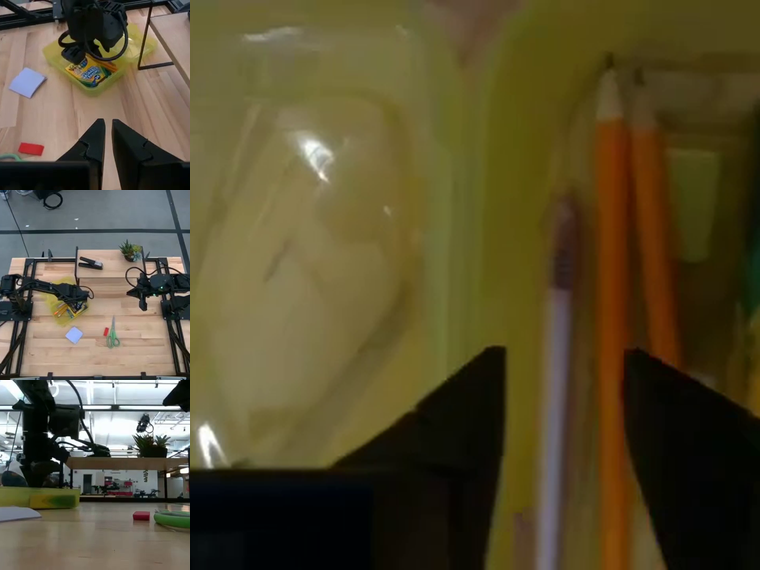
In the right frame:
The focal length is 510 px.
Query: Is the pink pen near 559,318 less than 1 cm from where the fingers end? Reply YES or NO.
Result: NO.
